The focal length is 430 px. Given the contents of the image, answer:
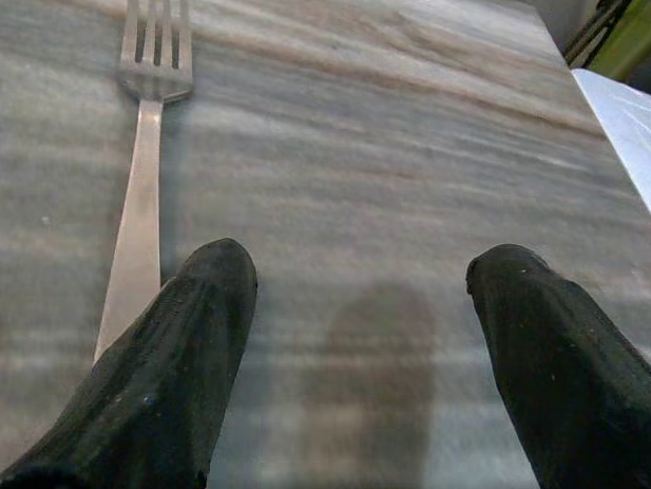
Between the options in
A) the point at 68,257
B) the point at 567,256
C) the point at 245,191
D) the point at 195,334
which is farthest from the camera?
the point at 567,256

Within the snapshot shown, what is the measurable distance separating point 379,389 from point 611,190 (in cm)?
15.1

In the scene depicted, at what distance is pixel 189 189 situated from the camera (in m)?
0.115

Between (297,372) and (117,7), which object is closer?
(297,372)

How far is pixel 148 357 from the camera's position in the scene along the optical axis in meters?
0.060

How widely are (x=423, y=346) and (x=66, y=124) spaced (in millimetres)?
111

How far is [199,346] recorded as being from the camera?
0.066 metres

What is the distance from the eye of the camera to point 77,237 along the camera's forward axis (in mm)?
98

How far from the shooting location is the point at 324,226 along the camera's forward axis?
4.80 inches

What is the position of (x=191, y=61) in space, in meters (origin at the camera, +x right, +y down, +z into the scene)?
(-0.044, -0.060, 0.140)

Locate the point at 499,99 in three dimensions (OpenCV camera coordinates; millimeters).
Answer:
(82, -68, 198)

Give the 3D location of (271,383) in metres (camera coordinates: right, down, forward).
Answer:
(-0.012, 0.030, 0.093)

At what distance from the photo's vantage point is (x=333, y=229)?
0.401 ft

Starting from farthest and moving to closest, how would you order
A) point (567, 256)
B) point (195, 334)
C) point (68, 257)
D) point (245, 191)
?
point (567, 256), point (245, 191), point (68, 257), point (195, 334)

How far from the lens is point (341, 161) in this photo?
139mm

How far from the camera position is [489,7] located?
261 mm

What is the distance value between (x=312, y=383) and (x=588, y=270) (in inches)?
4.27

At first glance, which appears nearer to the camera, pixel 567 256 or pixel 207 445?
pixel 207 445

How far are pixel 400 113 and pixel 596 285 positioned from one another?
3.66 inches

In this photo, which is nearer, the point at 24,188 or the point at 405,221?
the point at 24,188

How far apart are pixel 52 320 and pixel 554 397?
0.094 m

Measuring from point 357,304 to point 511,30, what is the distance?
0.228 meters

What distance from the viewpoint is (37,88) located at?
0.388 feet
